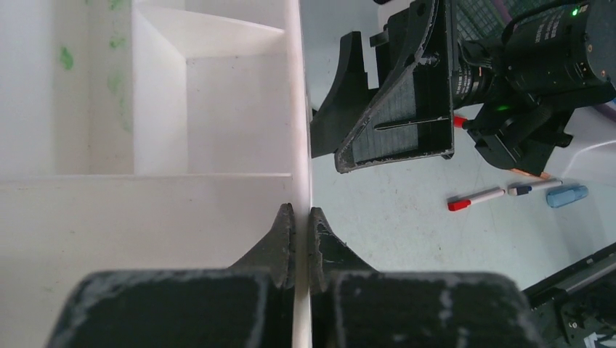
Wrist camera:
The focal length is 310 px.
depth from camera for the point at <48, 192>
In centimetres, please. 19.5 cm
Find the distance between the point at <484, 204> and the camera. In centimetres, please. 48.3 cm
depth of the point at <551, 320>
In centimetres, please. 50.2 cm
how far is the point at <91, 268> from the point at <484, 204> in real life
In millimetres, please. 502 mm
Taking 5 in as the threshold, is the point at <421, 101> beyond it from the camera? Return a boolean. true
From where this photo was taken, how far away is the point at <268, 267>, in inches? 3.1 in
